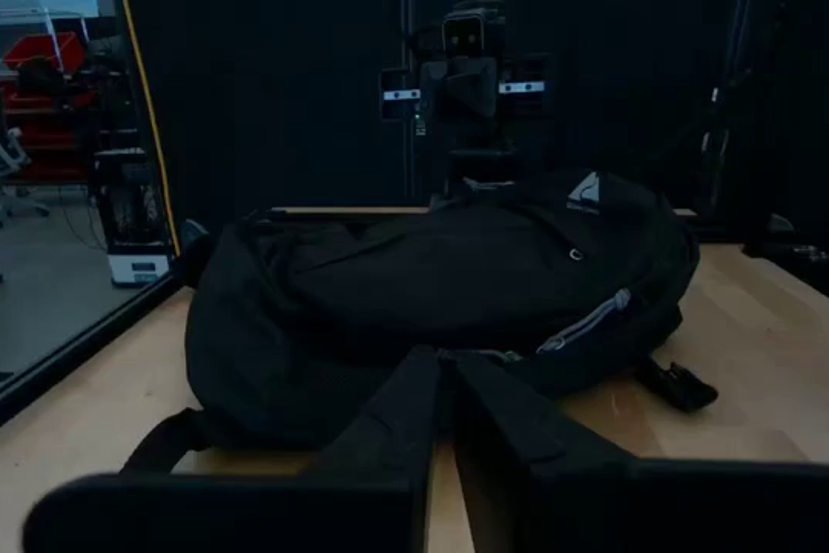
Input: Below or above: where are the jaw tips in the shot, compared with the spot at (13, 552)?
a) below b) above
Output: b
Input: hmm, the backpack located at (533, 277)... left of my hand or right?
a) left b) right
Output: b
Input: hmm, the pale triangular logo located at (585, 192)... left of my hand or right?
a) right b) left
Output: a
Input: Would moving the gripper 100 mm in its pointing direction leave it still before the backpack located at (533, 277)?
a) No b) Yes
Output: b
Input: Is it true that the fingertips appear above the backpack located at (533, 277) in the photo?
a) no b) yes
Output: a
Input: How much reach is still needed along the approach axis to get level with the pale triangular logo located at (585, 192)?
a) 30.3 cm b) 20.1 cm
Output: a
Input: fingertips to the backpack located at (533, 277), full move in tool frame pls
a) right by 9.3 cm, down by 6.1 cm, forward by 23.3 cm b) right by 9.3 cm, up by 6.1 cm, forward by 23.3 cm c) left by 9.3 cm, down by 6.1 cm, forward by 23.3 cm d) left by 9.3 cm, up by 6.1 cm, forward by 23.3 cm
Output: a
